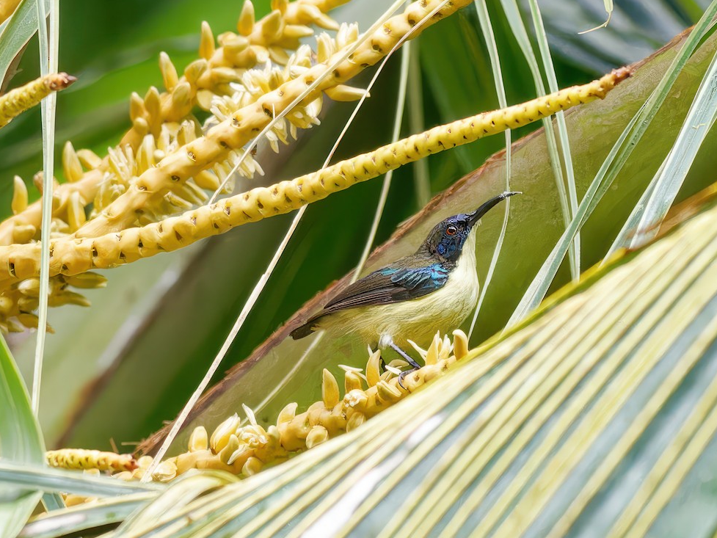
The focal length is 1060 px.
depth to the yellow flower spike located at x=91, y=459: 16 in
closest to lens, the spotted flower stalk located at x=289, y=421 or point x=517, y=348: point x=517, y=348
point x=332, y=313 depth from viewpoint: 24 in
